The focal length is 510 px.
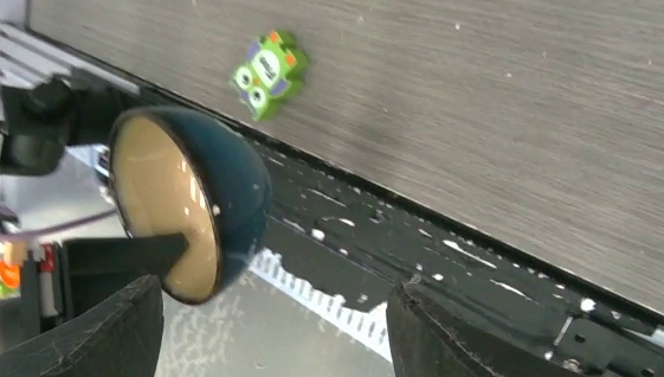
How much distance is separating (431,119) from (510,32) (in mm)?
76

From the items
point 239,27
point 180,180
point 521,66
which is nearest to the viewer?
point 180,180

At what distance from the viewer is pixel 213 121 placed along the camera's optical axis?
11.64 inches

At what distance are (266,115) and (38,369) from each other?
40.1 centimetres

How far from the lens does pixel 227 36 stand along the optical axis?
1.587 ft

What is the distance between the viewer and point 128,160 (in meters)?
0.317

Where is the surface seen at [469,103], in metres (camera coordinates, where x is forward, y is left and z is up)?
(0.370, -0.094, 0.058)

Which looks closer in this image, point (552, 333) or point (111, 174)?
point (111, 174)

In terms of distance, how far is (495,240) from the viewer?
37.7cm

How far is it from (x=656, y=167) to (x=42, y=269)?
0.370m

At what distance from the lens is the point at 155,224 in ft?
1.112

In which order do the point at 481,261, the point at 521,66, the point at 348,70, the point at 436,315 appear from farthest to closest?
the point at 348,70, the point at 481,261, the point at 521,66, the point at 436,315

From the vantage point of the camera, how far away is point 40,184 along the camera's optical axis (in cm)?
73.7

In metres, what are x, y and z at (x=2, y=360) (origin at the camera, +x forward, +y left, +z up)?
(0.078, 0.055, -0.028)

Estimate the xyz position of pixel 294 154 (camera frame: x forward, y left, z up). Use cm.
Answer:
(46.5, 3.5, 3.0)

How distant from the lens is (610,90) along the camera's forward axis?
1.062ft

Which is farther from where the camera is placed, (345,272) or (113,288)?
(345,272)

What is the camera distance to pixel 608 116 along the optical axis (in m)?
0.326

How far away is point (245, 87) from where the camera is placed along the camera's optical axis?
18.06 inches

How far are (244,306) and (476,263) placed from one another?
250mm

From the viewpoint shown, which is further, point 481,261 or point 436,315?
point 481,261

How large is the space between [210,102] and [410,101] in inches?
8.47

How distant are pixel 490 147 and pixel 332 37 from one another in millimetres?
154
